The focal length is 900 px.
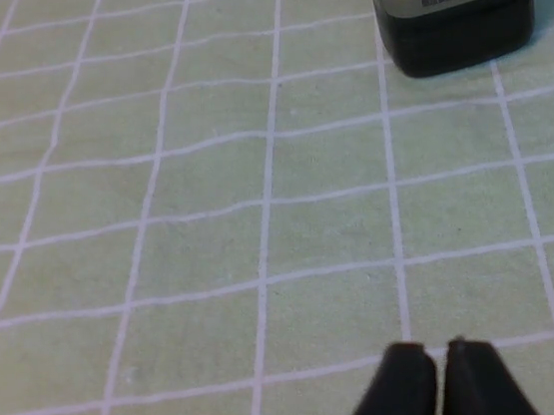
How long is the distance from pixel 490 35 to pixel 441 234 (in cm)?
10.9

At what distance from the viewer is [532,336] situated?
10.98 inches

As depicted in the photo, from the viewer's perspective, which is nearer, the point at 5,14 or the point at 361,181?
the point at 361,181

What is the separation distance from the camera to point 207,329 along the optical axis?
31.3 cm

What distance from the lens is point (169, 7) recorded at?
47.2 centimetres

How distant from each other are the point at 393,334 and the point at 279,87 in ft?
0.496

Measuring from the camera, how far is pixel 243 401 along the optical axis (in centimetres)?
28.8

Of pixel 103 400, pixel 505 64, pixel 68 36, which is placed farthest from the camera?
pixel 68 36

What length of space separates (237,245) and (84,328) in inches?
2.31

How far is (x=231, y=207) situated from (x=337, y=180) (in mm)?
42

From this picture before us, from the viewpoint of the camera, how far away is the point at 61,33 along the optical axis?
475 millimetres

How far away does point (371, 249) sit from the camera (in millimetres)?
321

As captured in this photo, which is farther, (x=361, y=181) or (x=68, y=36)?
(x=68, y=36)

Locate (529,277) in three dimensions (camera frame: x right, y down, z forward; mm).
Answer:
(84, 24, 295)

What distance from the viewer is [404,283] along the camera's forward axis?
307mm

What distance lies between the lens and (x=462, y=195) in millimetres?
331

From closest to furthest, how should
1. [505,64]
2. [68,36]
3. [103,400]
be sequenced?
[103,400] < [505,64] < [68,36]

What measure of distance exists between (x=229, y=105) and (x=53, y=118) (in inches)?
3.14

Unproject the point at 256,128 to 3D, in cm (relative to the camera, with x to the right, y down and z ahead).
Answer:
(-0.9, -3.4, 38.6)

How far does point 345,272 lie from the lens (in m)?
0.316

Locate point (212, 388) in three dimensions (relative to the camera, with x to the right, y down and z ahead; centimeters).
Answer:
(-2.0, 5.7, 29.5)

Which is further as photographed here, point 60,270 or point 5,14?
point 5,14
